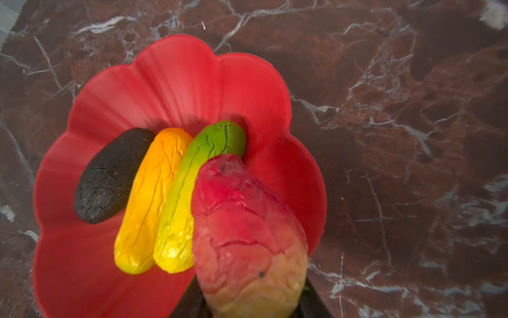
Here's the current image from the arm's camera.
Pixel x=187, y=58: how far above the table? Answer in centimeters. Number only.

4.4

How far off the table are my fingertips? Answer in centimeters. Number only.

7.3

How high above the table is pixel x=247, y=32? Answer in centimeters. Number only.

0.0

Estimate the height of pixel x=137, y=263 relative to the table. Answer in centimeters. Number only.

4.1

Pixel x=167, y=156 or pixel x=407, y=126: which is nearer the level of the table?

pixel x=407, y=126

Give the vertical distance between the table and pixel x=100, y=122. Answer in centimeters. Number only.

3.7

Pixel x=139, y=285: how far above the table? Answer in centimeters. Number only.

1.9

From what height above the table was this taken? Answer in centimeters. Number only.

17.3

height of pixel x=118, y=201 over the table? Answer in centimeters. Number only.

3.8

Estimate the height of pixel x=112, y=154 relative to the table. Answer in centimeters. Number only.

4.8

